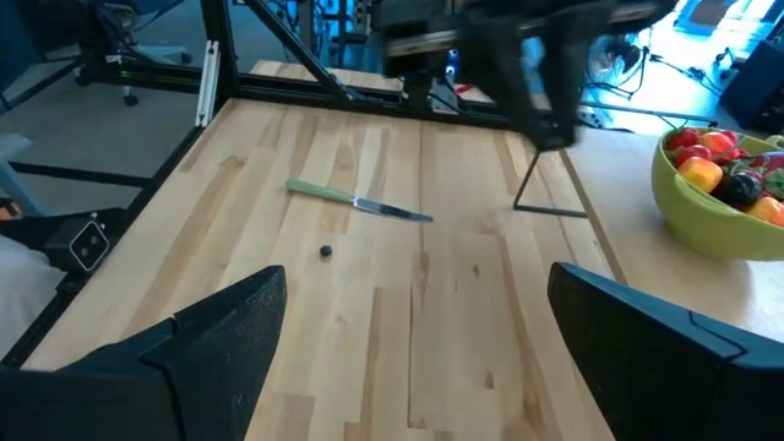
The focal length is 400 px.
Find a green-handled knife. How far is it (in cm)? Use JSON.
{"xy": [298, 185], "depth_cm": 58.6}
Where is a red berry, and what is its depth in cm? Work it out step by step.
Pixel: (684, 139)
Opposite edges: (669, 141), (698, 134)
Span in the image = sqrt((698 - 669)**2 + (141 - 134)**2) = 30 px
Actual span ~ 2.6 cm
Distance = focal length * actual span / span in the image = 400 * 2.6 / 30 = 34.7 cm
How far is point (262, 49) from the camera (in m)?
2.300
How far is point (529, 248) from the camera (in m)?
0.550
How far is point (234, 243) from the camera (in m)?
0.501
